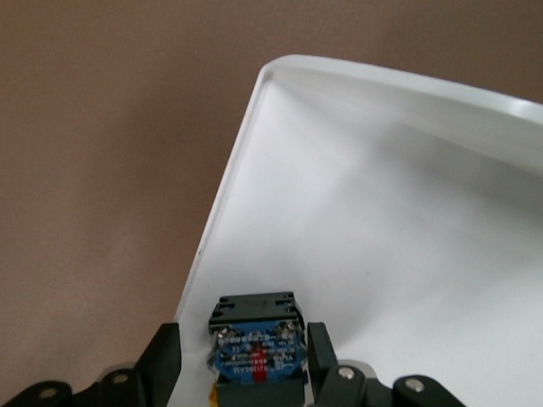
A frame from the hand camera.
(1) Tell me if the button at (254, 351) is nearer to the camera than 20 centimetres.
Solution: yes
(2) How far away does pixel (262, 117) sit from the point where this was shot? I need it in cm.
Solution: 15.3
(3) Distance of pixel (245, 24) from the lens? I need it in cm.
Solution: 34.2
